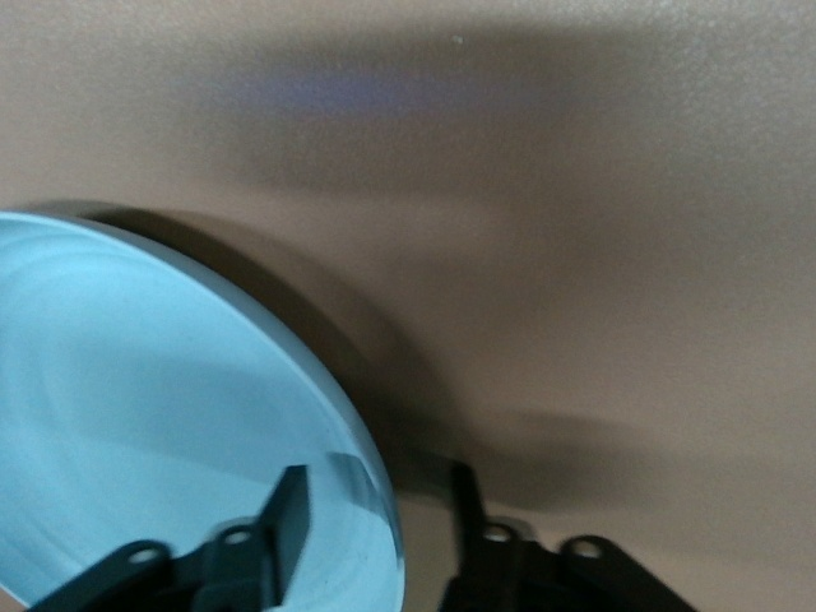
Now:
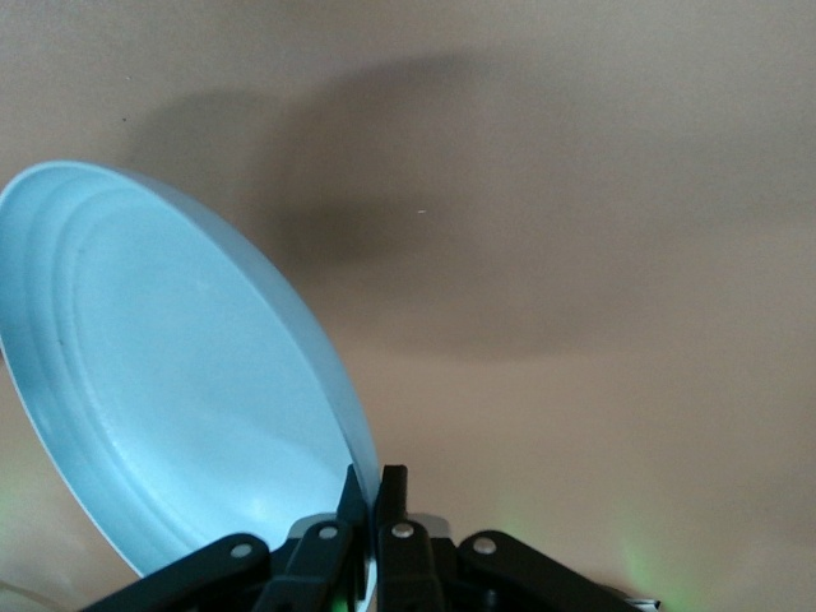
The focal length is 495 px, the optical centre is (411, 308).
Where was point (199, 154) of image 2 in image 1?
out of view
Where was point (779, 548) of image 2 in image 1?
out of view
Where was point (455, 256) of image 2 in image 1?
out of view
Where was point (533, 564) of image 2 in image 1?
on the gripper
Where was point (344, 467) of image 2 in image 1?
moved
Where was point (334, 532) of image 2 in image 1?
on the gripper
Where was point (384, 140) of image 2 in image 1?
out of view
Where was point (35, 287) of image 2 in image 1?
out of view
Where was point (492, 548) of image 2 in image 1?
on the gripper
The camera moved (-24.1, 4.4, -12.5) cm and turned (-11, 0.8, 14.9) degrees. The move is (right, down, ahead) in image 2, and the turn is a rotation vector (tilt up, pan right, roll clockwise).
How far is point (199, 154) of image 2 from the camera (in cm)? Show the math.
In image 1: out of view, so can't triangulate
Depth ≈ 28.5 cm
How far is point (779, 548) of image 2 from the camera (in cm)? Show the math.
In image 1: out of view, so can't triangulate
Depth ≈ 48.4 cm
